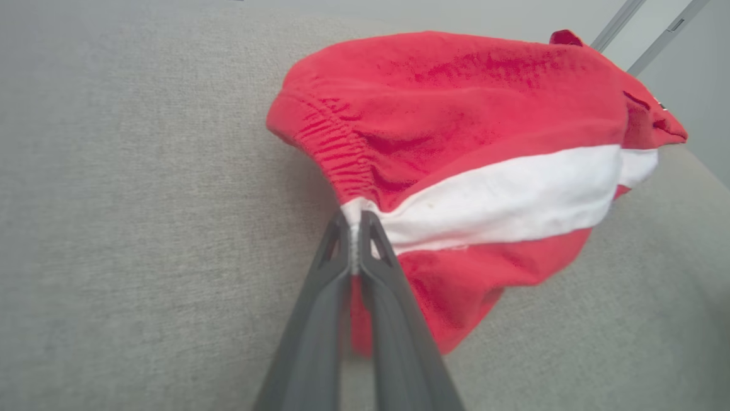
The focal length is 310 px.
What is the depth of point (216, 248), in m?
0.129
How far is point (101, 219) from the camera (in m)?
0.122
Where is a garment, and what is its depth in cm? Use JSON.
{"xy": [493, 170], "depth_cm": 13.0}
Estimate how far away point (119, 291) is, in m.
0.110
